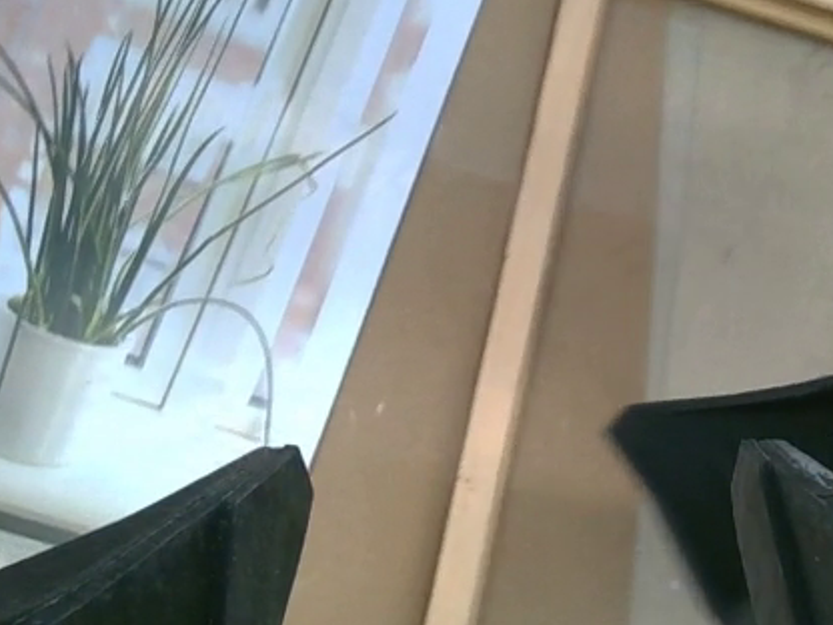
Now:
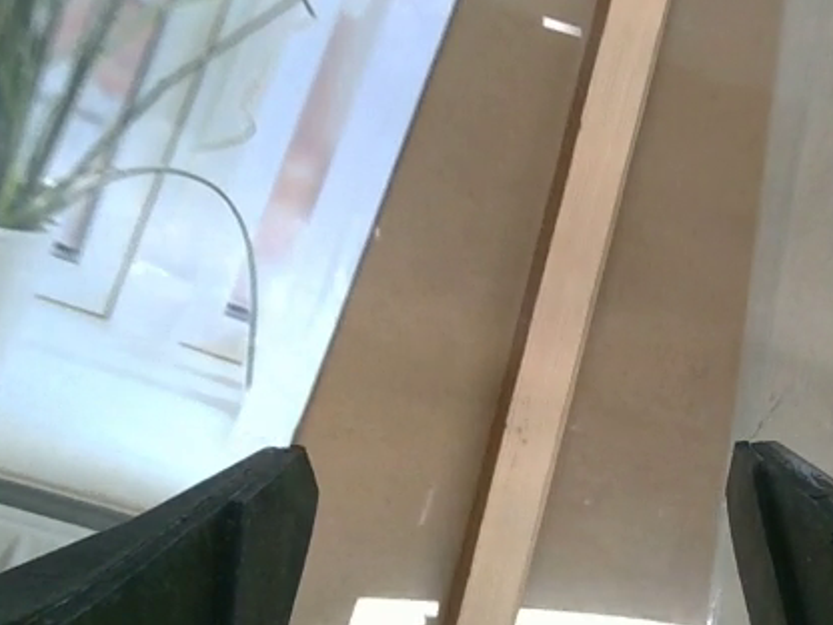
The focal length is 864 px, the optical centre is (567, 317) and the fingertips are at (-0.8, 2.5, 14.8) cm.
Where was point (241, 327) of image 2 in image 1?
[260, 414]
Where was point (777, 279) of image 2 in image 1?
[667, 368]
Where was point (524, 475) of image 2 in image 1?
[472, 517]
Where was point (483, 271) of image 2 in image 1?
[438, 370]
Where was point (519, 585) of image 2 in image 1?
[472, 614]
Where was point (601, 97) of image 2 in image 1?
[522, 237]
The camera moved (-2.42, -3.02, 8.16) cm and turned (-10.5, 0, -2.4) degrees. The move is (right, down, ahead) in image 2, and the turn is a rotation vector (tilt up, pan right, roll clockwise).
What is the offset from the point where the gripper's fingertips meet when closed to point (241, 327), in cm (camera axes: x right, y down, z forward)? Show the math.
Same point in image 1: (260, 414)
Lens distortion: small
With the camera's turn undone = (260, 414) rotated by (10.5, 0, 2.4) degrees = (260, 242)
Parallax in y = 242 - 327 = -85 px
Pixels from centre = 242 - 317 = -75 px
Depth = (focal length * move down - pixels from centre * move ahead) / parallax = (864 * (-3.02) - (-75) * 8.16) / (-85) = (-2609.28 - (-612)) / (-85) = -1997.28 / (-85) = 23.5 cm
Right of the camera = (x - centre x) * depth / focal length = (241 - 567) * 23.5 / 864 = -8.9 cm
Down from the camera = (y - centre y) * depth / focal length = (327 - 317) * 23.5 / 864 = 0.3 cm
Offset = (right, down, depth) - fingertips = (-8.9, 0.3, 23.5) - (-0.8, 2.5, 14.8) = (-8.1, -2.2, 8.7) cm
Between the fingers? no
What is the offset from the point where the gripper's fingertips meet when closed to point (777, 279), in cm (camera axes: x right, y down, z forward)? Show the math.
Same point in image 1: (667, 368)
Lens distortion: small
With the camera's turn undone = (667, 368) rotated by (10.5, 0, 2.4) degrees = (669, 213)
Parallax in x = 669 - 777 = -108 px
Pixels from centre = 669 - 567 = 102 px
Depth = (focal length * move right - pixels from centre * move ahead) / parallax = (864 * (-2.42) - 102 * 8.16) / (-108) = (-2090.88 - 832.32) / (-108) = -2923.2 / (-108) = 27.1 cm
Right of the camera = (x - centre x) * depth / focal length = (777 - 567) * 27.1 / 864 = 6.6 cm
Down from the camera = (y - centre y) * depth / focal length = (279 - 317) * 27.1 / 864 = -1.2 cm
Offset = (right, down, depth) - fingertips = (6.6, -1.2, 27.1) - (-0.8, 2.5, 14.8) = (7.4, -3.7, 12.3) cm
Between the fingers? no
